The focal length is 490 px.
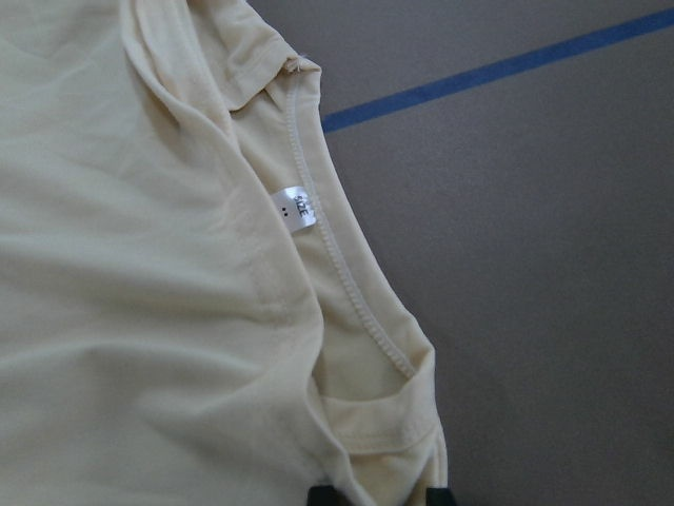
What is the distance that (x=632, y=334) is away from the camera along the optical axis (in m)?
0.170

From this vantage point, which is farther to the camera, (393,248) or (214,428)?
(393,248)

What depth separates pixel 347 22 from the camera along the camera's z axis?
257mm

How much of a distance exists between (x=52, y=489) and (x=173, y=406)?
0.162 feet

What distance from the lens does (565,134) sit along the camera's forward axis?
208 mm

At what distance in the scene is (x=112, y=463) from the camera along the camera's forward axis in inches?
6.65

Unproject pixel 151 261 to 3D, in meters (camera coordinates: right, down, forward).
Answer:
(-0.076, 0.004, 0.198)

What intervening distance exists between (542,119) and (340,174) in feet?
0.301

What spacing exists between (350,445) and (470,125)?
14.4 centimetres

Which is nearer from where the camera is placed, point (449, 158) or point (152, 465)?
point (152, 465)

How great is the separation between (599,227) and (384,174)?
8.8cm

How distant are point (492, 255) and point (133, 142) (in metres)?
0.167

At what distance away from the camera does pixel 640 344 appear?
168mm

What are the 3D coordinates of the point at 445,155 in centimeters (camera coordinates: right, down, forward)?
(4.7, -4.2, 21.3)

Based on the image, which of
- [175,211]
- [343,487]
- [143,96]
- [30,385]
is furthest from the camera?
[143,96]

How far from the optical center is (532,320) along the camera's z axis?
17.7cm

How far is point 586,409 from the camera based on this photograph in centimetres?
16.2

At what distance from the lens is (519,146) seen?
0.688 feet

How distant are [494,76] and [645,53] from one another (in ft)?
0.221

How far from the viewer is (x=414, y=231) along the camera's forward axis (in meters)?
0.200

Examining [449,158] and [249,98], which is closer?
[449,158]

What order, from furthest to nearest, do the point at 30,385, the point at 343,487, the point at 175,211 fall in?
1. the point at 175,211
2. the point at 30,385
3. the point at 343,487

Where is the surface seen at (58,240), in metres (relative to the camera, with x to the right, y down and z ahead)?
(-0.121, -0.005, 0.210)
